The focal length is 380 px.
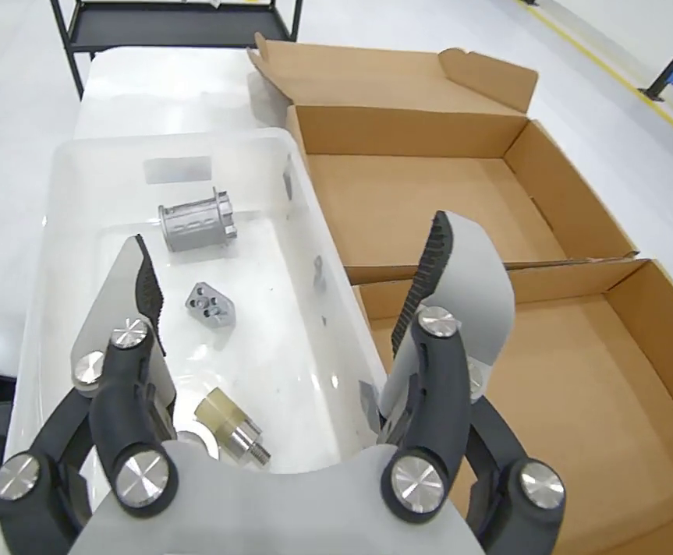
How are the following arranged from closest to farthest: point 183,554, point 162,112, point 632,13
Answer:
point 183,554
point 162,112
point 632,13

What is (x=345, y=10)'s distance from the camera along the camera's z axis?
7.069 ft

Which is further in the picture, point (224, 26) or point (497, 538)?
point (224, 26)

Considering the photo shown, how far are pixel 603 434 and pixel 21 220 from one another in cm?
141.4

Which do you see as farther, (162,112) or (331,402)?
(162,112)

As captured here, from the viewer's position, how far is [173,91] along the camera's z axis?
465 mm

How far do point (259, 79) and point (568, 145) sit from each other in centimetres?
184.3

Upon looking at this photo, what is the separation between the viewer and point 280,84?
1.503 feet

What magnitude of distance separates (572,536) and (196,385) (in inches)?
12.06

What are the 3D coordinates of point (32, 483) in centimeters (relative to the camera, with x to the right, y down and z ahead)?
(-5.6, 3.8, 6.6)

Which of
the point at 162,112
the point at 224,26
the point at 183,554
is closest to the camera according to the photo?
the point at 183,554

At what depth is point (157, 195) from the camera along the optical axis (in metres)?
0.365

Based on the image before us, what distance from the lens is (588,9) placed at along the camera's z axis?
8.558ft

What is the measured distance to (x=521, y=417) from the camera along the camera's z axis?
347mm

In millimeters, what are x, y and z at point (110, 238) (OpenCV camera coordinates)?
(-221, -34, 338)

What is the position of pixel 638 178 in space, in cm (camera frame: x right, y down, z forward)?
(140.2, -45.1, 181.6)

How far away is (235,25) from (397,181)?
3.611 feet

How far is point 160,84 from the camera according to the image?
467mm

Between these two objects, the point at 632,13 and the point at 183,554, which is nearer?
the point at 183,554

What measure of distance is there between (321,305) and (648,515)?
315 millimetres

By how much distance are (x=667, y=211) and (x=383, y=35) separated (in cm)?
166.3

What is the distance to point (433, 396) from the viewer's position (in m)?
0.078

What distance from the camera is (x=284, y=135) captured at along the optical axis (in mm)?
366
